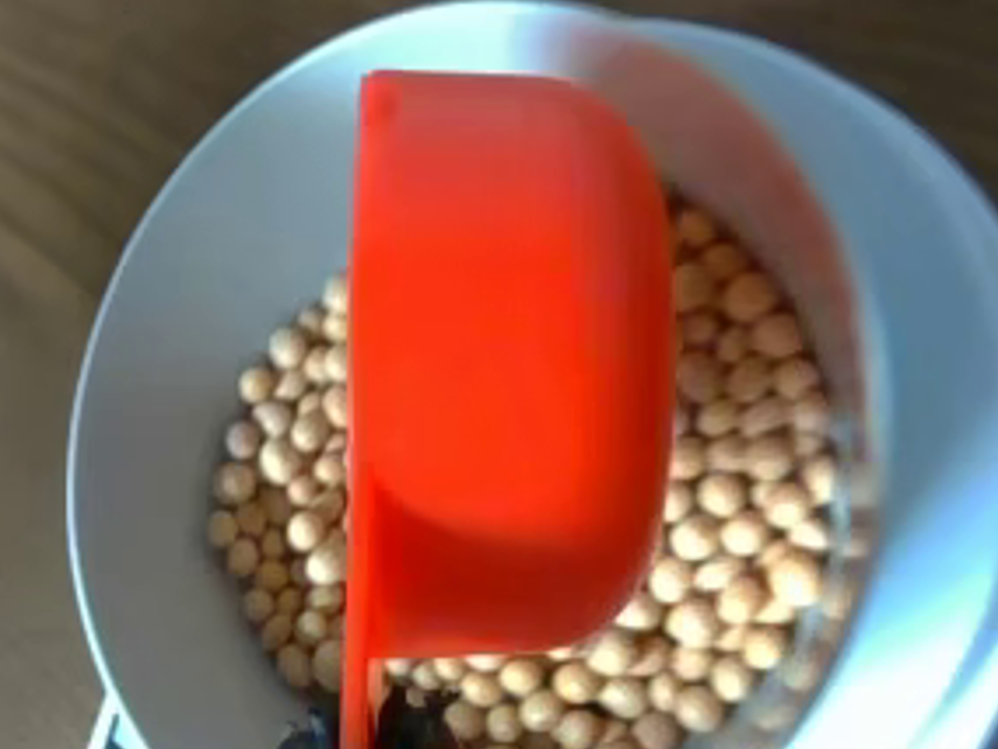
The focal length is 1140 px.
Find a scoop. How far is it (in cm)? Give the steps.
Location: (506, 278)
Edge pixels: (350, 447), (665, 454)
Apparent size = √((665 - 350)² + (454 - 447)²) = 315 px
True size ≈ 2.8 cm
Distance = focal length × true size / apparent size = 1140 × 2.8 / 315 = 10.1 cm
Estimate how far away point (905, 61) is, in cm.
20.0
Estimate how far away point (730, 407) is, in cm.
16.1
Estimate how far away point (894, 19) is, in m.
0.202
